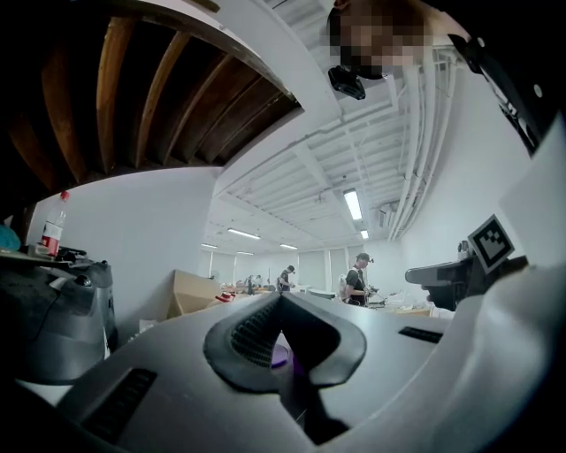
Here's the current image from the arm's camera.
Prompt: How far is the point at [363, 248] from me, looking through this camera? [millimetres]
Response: 4746 mm

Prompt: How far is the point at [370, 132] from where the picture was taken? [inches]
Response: 46.9 in

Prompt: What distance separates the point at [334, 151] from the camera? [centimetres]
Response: 154.6 cm

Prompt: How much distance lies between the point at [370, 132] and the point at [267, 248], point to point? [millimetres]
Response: 4912 mm

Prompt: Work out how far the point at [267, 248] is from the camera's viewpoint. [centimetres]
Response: 540.8 cm

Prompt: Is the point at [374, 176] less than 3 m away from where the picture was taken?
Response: yes

